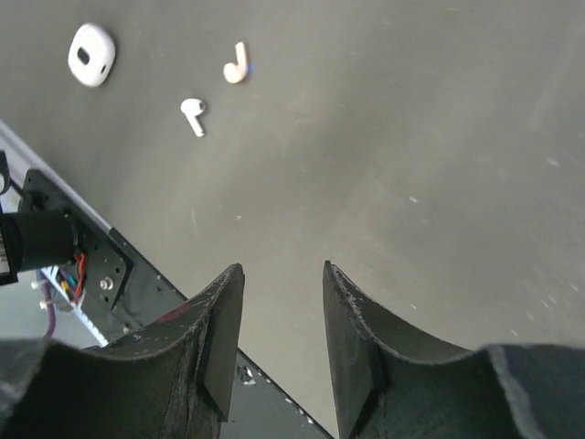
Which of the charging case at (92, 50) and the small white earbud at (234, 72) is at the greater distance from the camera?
the charging case
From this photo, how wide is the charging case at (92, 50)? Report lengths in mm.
around 43 millimeters
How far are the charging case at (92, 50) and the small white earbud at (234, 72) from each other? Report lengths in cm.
around 15.7 centimeters
